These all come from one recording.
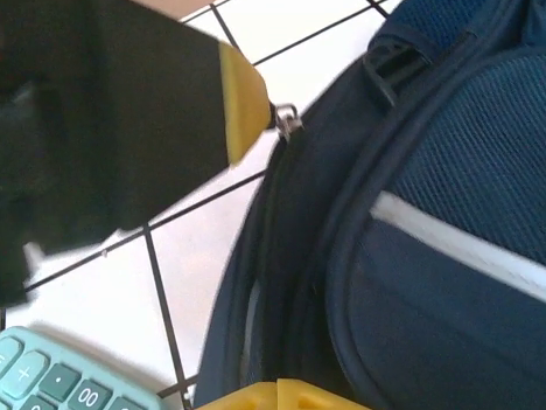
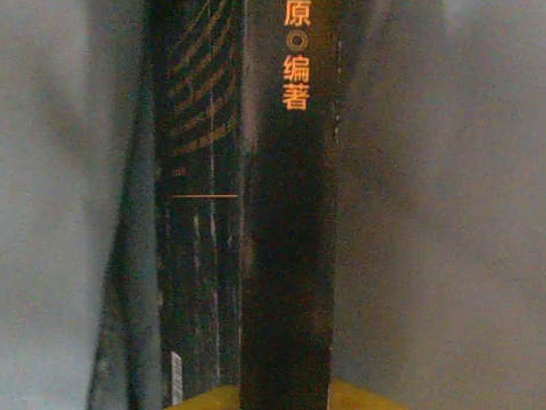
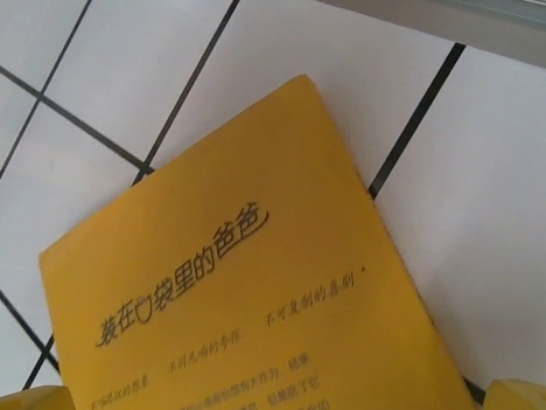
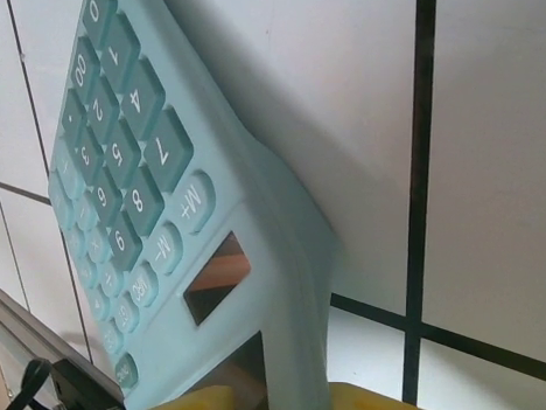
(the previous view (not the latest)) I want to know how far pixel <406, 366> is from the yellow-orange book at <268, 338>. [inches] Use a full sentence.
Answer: The distance of pixel <406, 366> from the yellow-orange book at <268, 338> is about 1.7 inches.
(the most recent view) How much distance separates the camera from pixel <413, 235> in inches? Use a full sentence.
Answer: The distance from the camera to pixel <413, 235> is 3.8 inches.
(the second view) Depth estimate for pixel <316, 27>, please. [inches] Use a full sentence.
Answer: Measured from the camera, pixel <316, 27> is 2.1 inches away.
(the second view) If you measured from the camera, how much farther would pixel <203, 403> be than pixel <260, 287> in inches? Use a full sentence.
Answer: Pixel <203, 403> is more remote from the camera than pixel <260, 287> by 0.9 inches.
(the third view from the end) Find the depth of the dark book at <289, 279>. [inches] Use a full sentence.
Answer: The dark book at <289, 279> lies at roughly 2.2 inches from the camera.
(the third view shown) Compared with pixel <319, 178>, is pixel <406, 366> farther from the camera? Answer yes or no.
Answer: no
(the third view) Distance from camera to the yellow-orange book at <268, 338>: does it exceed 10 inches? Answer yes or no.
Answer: no
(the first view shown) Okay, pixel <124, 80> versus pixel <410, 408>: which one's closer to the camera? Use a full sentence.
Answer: Between pixel <124, 80> and pixel <410, 408>, the one that comes first in depth is pixel <124, 80>.
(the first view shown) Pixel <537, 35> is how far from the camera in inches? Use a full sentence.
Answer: Pixel <537, 35> lies at roughly 8.0 inches from the camera.
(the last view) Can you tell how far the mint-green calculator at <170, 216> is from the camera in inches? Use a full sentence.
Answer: Measured from the camera, the mint-green calculator at <170, 216> is 4.7 inches away.
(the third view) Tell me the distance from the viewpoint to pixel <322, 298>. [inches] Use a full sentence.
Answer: The camera sees pixel <322, 298> at a depth of 5.5 inches.
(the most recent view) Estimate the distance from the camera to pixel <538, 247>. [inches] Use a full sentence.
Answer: The distance from the camera to pixel <538, 247> comes out to 3.2 inches.
